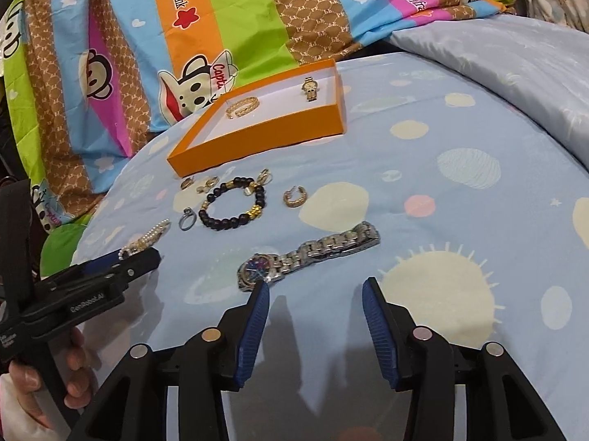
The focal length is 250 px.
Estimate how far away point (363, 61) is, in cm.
38.6
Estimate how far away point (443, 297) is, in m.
0.110
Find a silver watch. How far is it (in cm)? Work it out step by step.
Location: (269, 267)
Edge pixels: (238, 278), (375, 228)
Size in pixels = √((375 - 238)² + (278 - 228)²) = 146 px
Physical size ≈ 9.0 cm
Distance from the camera = focal length · physical size / size in pixels = 250 · 9.0 / 146 = 15.4 cm
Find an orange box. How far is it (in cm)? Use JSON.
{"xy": [283, 120], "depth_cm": 22.0}
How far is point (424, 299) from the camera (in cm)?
11.3
